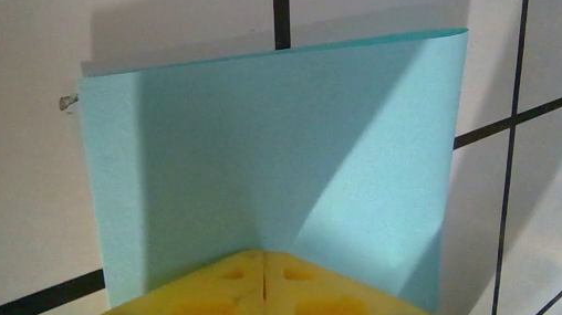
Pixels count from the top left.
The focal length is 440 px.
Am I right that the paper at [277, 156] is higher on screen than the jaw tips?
Yes.
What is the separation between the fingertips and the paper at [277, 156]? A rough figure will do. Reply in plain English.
Around 26 mm, I'd say.
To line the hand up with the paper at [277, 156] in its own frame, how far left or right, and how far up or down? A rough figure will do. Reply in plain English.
You'd move 4 mm to the right and 25 mm up.
